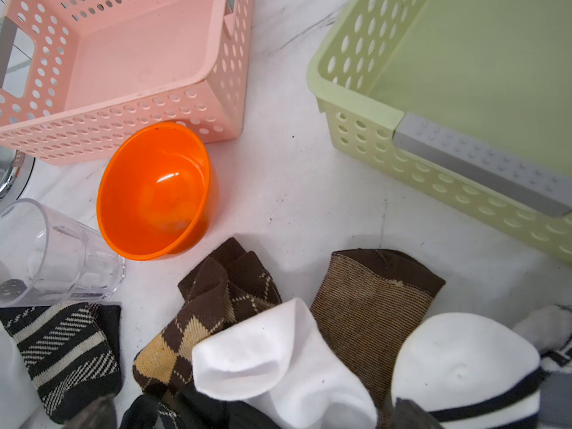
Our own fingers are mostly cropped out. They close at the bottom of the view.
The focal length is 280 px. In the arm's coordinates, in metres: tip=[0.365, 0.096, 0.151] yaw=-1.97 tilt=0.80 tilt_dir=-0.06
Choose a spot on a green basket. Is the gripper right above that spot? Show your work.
Green basket: at (542, 81)
Where the gripper would land: (297, 386)
Gap right in the picture: about 0.170 m
Gap up in the picture: about 0.186 m
Picture right, in the arm's axes = (cos(yaw), sin(yaw)) = (cos(-1.97), sin(-1.97)) = (-0.389, -0.921)
Picture up, in the arm's axes = (-sin(yaw), cos(yaw)) = (0.921, -0.389)
Move = gap right * picture right + gap up * picture up = 0.170 * (-0.389, -0.921) + 0.186 * (0.921, -0.389) = (0.105, -0.229) m
Goal = tip + move = (0.365, 0.096) + (0.105, -0.229) = (0.470, -0.133) m
Distance to move = sqrt(0.105^2 + (-0.229)^2) = 0.252 m
Lined up (within 0.02 m)? 0.252 >= 0.02, so no
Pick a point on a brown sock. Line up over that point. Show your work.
Brown sock: at (240, 281)
Where the gripper would land: (297, 386)
Gap right in the picture: about -0.051 m
Gap up in the picture: about 0.066 m
Picture right, in the arm's axes = (cos(yaw), sin(yaw)) = (cos(-1.97), sin(-1.97)) = (-0.389, -0.921)
Picture up, in the arm's axes = (-sin(yaw), cos(yaw)) = (0.921, -0.389)
Move = gap right * picture right + gap up * picture up = -0.051 * (-0.389, -0.921) + 0.066 * (0.921, -0.389) = (0.081, 0.021) m
Goal = tip + move = (0.365, 0.096) + (0.081, 0.021) = (0.446, 0.117) m
Distance to move = sqrt(0.081^2 + 0.021^2) = 0.084 m
Lined up before the move (within 0.02 m)? 0.084 >= 0.02, so no
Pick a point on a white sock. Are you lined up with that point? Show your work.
White sock: at (269, 362)
Where the gripper would land: (297, 386)
Gap right in the picture: about -0.020 m
Gap up in the picture: about 0.011 m
Picture right, in the arm's axes = (cos(yaw), sin(yaw)) = (cos(-1.97), sin(-1.97)) = (-0.389, -0.921)
Picture up, in the arm's axes = (-sin(yaw), cos(yaw)) = (0.921, -0.389)
Move = gap right * picture right + gap up * picture up = -0.020 * (-0.389, -0.921) + 0.011 * (0.921, -0.389) = (0.018, 0.014) m
Goal = tip + move = (0.365, 0.096) + (0.018, 0.014) = (0.383, 0.110) m
Distance to move = sqrt(0.018^2 + 0.014^2) = 0.023 m
Lined up (within 0.02 m)? 0.023 >= 0.02, so no
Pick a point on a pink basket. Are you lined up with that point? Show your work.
Pink basket: at (133, 64)
Where the gripper would land: (297, 386)
Gap right in the picture: about -0.202 m
Gap up in the picture: about 0.334 m
Picture right, in the arm's axes = (cos(yaw), sin(yaw)) = (cos(-1.97), sin(-1.97)) = (-0.389, -0.921)
Picture up, in the arm's axes = (-sin(yaw), cos(yaw)) = (0.921, -0.389)
Move = gap right * picture right + gap up * picture up = -0.202 * (-0.389, -0.921) + 0.334 * (0.921, -0.389) = (0.386, 0.056) m
Goal = tip + move = (0.365, 0.096) + (0.386, 0.056) = (0.751, 0.152) m
Distance to move = sqrt(0.386^2 + 0.056^2) = 0.390 m
Lined up (within 0.02 m)? 0.390 >= 0.02, so no
